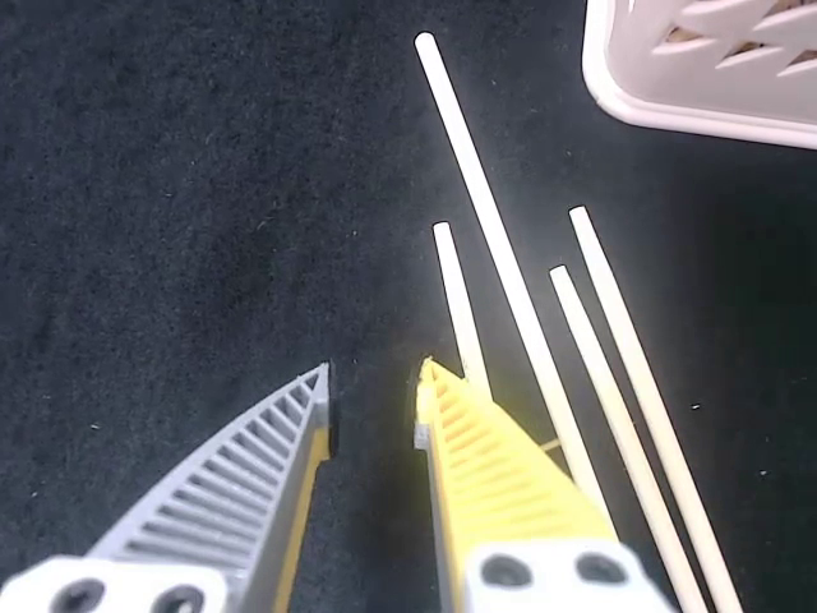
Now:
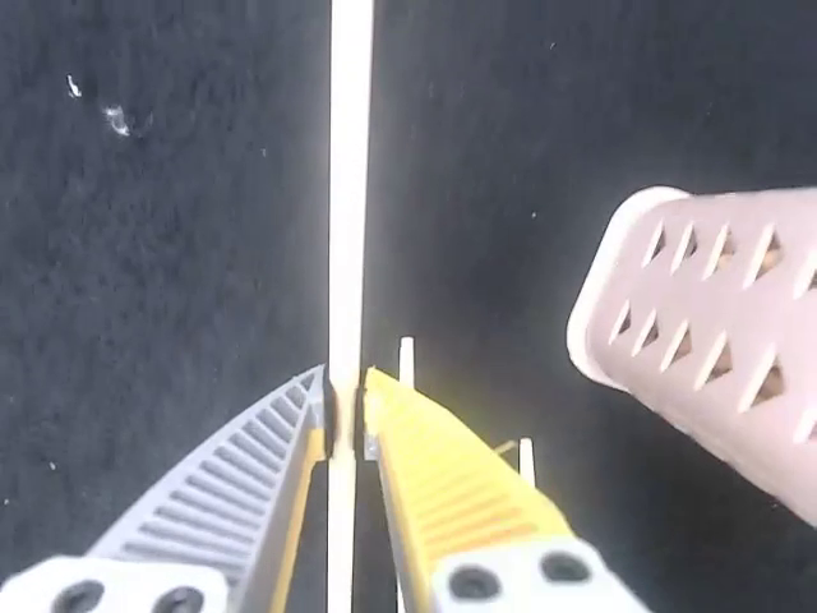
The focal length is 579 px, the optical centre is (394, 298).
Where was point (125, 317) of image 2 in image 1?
[55, 152]
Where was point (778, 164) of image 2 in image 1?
out of view
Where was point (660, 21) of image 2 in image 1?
out of view
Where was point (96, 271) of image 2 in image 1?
[25, 110]
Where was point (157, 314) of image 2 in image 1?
[90, 142]
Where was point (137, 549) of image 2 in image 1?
on the gripper
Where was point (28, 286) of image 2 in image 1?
out of view
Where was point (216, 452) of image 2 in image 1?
on the gripper
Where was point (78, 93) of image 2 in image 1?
out of view
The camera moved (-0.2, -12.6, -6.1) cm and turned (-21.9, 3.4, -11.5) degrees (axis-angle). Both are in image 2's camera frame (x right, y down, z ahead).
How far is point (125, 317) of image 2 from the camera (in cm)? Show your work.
Same point in image 1: (55, 152)
Lens distortion: small
Corrected for the turn = (55, 152) rotated by (21.9, -3.4, 11.5) degrees = (-8, -232)
Disparity in y = -232 − 317 = -549 px
Pixels from centre = -232 − 298 = -530 px
Depth = (focal length × move down − pixels from centre × move ahead) ÷ disparity = (579 × (-12.6) − (-530) × (-6.1)) ÷ (-549) = (-7295.4 − 3233) ÷ (-549) = -10528.4 ÷ (-549) = 19.2 cm
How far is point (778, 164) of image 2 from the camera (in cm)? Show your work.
Same point in image 1: out of view, so can't triangulate
Depth ≈ 19.3 cm
